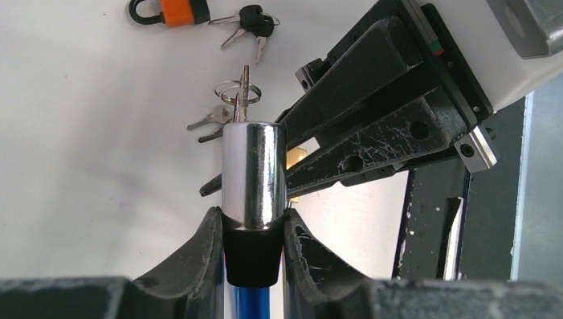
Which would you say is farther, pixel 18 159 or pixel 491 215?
pixel 491 215

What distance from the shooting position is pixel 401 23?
0.434 ft

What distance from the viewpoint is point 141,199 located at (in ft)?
0.971

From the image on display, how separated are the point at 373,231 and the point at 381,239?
0.011 meters

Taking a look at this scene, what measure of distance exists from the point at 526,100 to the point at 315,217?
0.929 feet

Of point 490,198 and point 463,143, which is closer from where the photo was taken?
point 463,143

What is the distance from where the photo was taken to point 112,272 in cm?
27.8

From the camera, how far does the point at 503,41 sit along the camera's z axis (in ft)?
0.400

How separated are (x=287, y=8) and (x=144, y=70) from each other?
0.528 feet

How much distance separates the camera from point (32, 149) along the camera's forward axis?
11.19 inches

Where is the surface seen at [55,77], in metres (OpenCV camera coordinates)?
(-0.205, -0.074, 0.301)

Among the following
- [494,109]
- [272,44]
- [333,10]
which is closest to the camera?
[494,109]

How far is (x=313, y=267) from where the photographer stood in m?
0.083

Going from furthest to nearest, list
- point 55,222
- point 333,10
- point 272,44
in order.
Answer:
point 333,10
point 272,44
point 55,222

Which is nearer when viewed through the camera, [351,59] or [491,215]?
[351,59]

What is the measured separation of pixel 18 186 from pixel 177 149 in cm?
13.5

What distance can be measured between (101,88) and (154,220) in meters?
0.131

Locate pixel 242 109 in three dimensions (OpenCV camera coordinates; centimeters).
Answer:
(-1.5, -1.9, 13.0)

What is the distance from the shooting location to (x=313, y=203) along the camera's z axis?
0.330 meters

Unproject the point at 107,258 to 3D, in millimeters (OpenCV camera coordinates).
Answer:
(-148, 84, 280)

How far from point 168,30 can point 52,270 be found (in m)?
0.240

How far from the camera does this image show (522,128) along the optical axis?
0.397 metres

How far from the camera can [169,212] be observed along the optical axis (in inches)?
11.77
